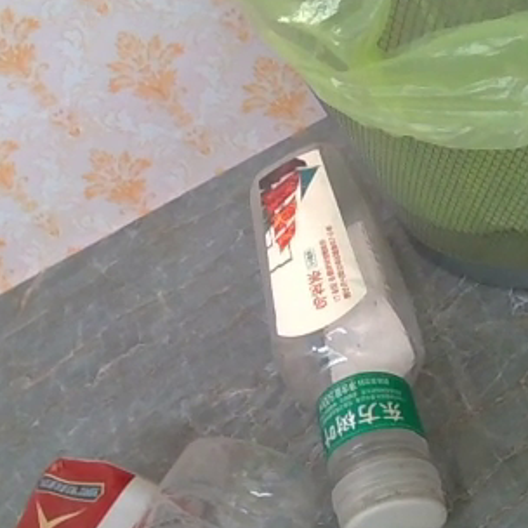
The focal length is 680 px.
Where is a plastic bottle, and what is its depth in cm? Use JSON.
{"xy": [348, 348], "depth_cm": 27.8}
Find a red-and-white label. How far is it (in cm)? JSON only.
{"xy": [316, 283], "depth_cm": 29.5}
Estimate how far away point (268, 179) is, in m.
0.361
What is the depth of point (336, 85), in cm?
23.2
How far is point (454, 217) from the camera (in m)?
0.301
